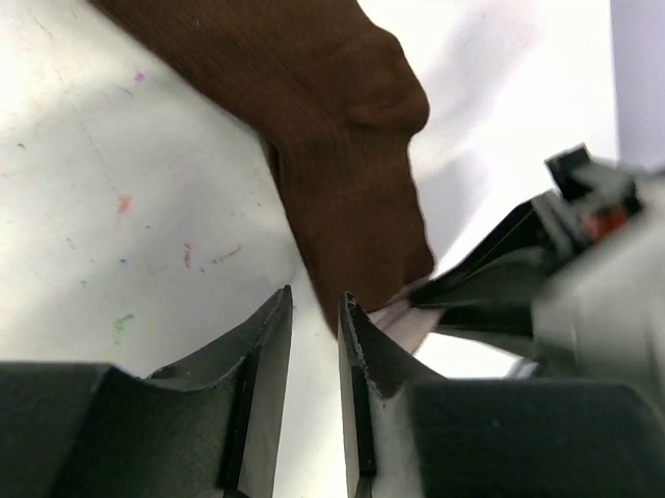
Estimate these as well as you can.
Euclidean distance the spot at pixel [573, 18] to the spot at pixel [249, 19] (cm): 33.1
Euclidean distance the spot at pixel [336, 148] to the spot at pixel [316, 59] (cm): 3.8
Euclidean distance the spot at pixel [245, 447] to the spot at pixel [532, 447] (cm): 6.4
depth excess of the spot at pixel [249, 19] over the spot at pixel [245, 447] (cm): 7.1
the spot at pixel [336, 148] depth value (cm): 18.2
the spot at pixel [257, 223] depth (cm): 16.4
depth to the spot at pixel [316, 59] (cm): 17.1
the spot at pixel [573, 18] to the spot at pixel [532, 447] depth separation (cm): 31.7
